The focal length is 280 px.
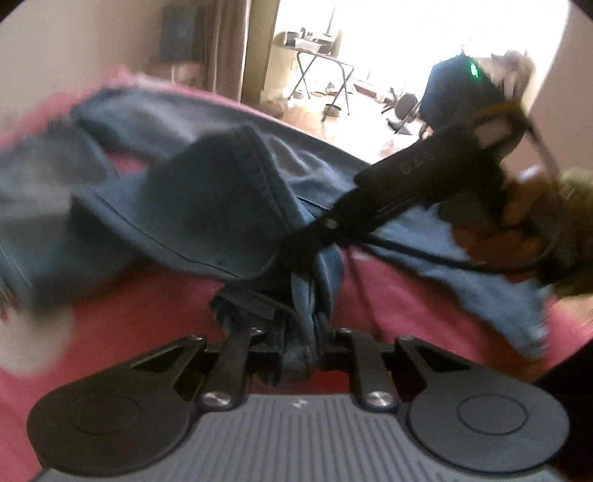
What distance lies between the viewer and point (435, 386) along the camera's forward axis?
62mm

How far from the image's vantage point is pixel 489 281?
28.4 centimetres

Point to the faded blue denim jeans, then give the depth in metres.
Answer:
[208, 208], 0.188 metres

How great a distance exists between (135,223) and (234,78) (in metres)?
1.51

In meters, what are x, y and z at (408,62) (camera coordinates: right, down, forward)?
(1.017, -1.788, 1.954)

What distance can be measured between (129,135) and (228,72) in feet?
4.38

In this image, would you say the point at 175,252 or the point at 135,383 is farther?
the point at 175,252

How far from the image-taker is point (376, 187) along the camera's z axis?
13.4 centimetres

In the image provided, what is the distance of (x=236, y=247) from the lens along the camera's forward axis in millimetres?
179

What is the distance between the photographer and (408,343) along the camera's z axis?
0.09 m

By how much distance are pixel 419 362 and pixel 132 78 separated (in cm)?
76.5

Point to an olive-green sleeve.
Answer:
(575,230)

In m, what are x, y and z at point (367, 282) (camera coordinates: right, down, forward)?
(0.062, 0.023, 0.243)

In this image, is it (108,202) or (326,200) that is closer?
(108,202)

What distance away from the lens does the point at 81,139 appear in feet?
0.84

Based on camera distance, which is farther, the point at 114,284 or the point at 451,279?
the point at 451,279

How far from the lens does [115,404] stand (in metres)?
0.05

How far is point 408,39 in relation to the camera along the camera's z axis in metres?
1.77
